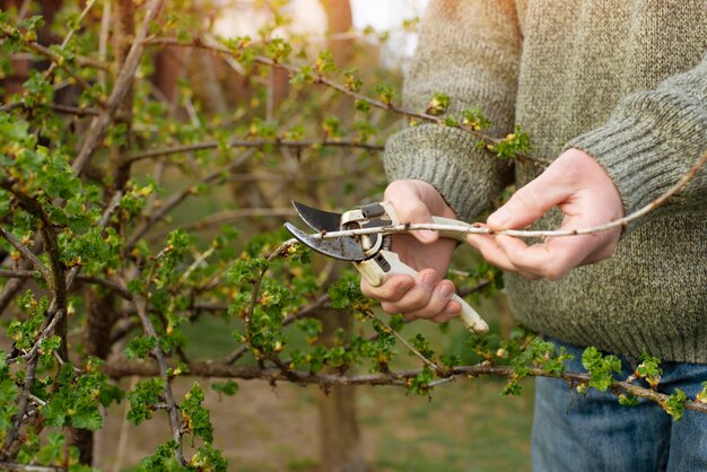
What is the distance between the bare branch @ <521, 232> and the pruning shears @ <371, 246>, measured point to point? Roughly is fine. The distance from the bare branch @ <521, 232> to the pruning shears @ <371, 246> is 167 mm.
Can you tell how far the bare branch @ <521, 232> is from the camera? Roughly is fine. Seen from the camera, the bare branch @ <521, 232> lies at a depth of 932 mm.
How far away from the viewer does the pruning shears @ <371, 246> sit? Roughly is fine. The picture puts the pruning shears @ <371, 246> at a depth of 1058 mm.
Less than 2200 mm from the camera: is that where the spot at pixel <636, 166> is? Yes
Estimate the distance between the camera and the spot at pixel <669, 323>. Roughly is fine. The camera depth at the spot at pixel <669, 323> is 1125 mm.
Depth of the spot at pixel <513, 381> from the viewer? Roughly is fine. The spot at pixel <513, 381> sits 1111 mm from the camera.
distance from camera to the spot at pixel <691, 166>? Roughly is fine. The spot at pixel <691, 166> sits 999 mm from the camera.
